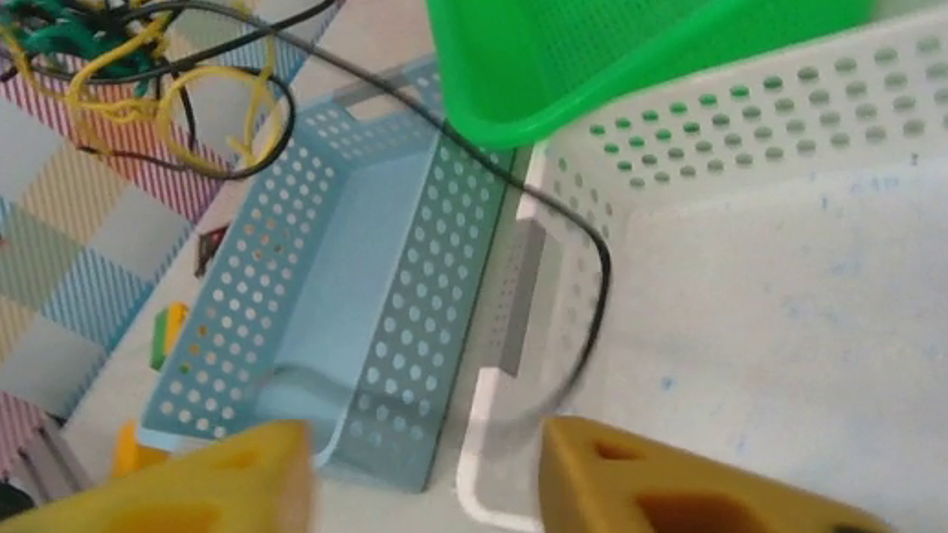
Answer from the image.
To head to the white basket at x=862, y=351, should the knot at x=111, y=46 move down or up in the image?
down
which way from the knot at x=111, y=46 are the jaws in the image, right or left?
right
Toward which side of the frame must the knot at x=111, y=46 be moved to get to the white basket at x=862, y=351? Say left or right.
right
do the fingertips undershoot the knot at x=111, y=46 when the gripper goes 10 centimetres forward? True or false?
True.
